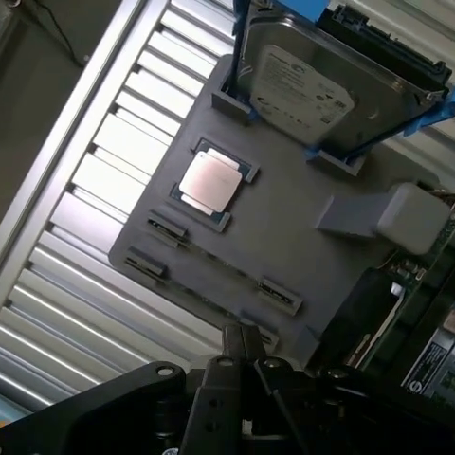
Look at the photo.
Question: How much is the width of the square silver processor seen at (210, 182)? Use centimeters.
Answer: I'd estimate 4.2 centimeters.

